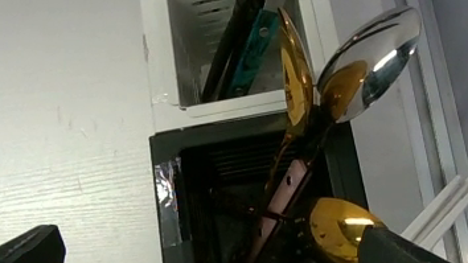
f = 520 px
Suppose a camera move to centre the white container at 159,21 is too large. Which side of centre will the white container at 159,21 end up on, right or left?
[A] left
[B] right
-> B
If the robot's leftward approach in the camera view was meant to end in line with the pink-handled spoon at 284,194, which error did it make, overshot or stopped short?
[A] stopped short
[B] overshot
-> B
